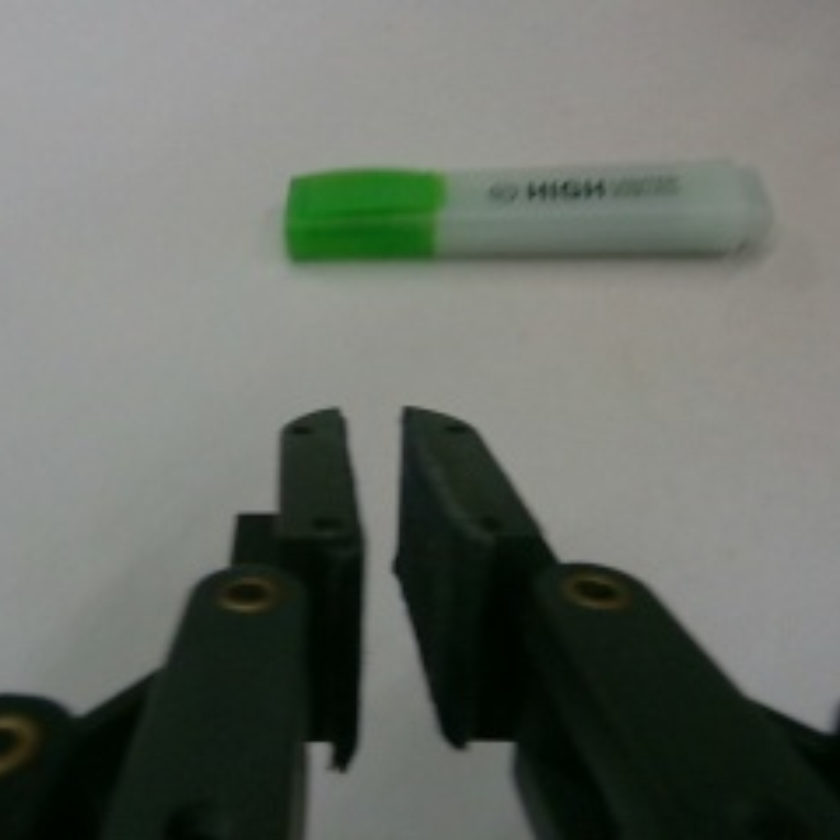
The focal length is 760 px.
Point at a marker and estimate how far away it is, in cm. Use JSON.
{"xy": [530, 211], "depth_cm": 19.8}
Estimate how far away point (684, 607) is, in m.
0.150
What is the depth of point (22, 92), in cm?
27.4
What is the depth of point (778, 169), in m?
0.223
